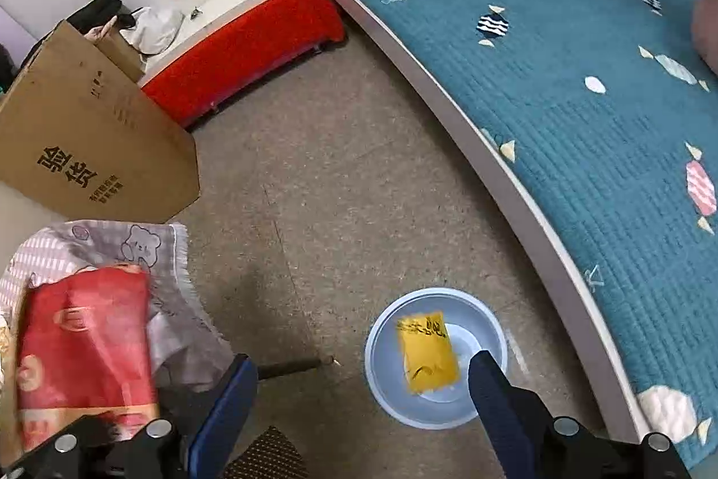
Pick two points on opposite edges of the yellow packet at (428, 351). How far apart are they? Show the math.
True span ≈ 10.3 cm
Opposite edges: (403, 357), (451, 346)
Span in the image = √((451 - 403)² + (357 - 346)²) = 49 px
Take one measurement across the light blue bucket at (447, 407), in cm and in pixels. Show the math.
True span ≈ 24.7 cm
Opposite edges: (393, 417), (474, 297)
Span in the image = √((474 - 393)² + (417 - 297)²) = 145 px
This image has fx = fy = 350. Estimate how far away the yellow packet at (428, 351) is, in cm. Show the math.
Distance from the camera = focal length · true span / span in the image = 350 · 10.3 / 49 = 73.6 cm
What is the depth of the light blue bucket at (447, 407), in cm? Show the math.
Distance from the camera = focal length · true span / span in the image = 350 · 24.7 / 145 = 59.6 cm
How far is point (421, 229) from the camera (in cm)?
92.5
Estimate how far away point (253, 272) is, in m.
1.035
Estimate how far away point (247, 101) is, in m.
1.304
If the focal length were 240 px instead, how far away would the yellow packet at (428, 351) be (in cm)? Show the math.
Distance from the camera = focal length · true span / span in the image = 240 · 10.3 / 49 = 50.4 cm
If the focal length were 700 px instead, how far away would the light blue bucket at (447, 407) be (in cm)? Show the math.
Distance from the camera = focal length · true span / span in the image = 700 · 24.7 / 145 = 119.2 cm
